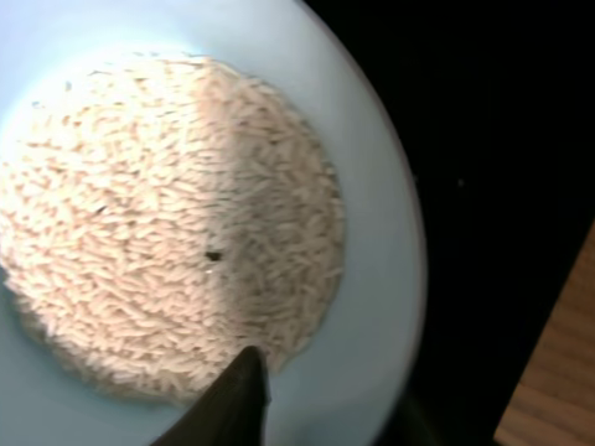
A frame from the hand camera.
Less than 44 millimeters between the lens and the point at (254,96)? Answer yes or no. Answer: No
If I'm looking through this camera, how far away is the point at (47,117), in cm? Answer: Approx. 11.4 centimeters
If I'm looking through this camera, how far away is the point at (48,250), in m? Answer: Approx. 0.119 meters
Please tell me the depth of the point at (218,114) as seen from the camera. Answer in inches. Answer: Approx. 4.3 inches
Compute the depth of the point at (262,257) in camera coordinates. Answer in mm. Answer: Approx. 115 millimeters
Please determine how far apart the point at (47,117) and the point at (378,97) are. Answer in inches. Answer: Approx. 3.6 inches
